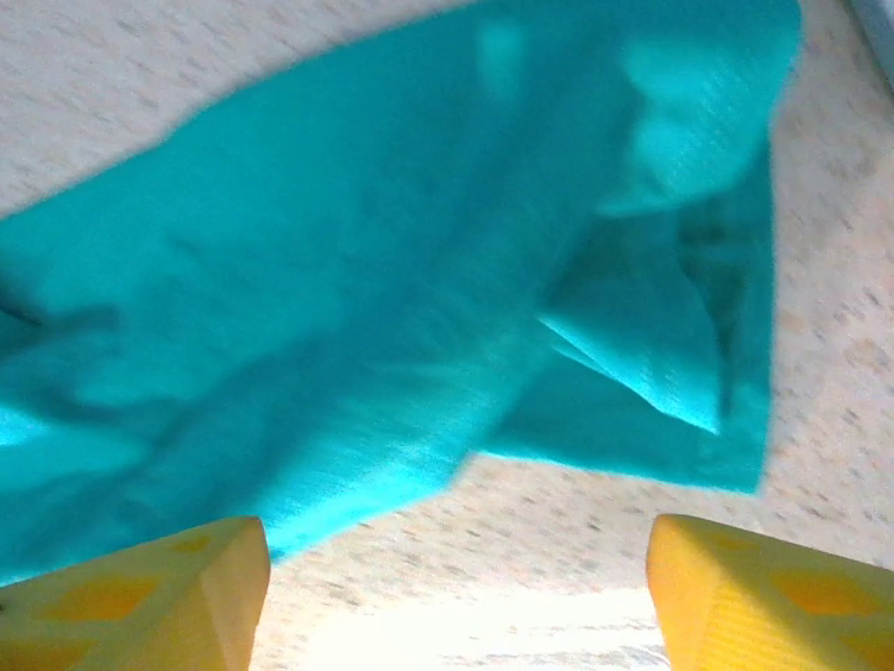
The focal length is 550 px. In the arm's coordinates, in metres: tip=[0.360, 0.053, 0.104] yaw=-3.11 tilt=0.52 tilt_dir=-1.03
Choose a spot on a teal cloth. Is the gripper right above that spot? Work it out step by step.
Teal cloth: at (299, 283)
Where the gripper would land: (527, 445)
Error right in the picture ≈ -0.078 m
Error up in the picture ≈ 0.055 m
Picture right, in the arm's axes = (cos(yaw), sin(yaw)) = (cos(-3.11), sin(-3.11)) = (-1.000, -0.032)
Picture up, in the arm's axes = (-sin(yaw), cos(yaw)) = (0.032, -1.000)
Move = error right × picture right + error up × picture up = -0.078 × (-1.000, -0.032) + 0.055 × (0.032, -1.000) = (0.080, -0.053) m
Target = tip + move = (0.360, 0.053) + (0.080, -0.053) = (0.440, 0.000) m
Distance to move = √(0.080² + (-0.053)²) = 0.096 m
Lined up (within 0.02 m)? 0.096 ≥ 0.02, so no
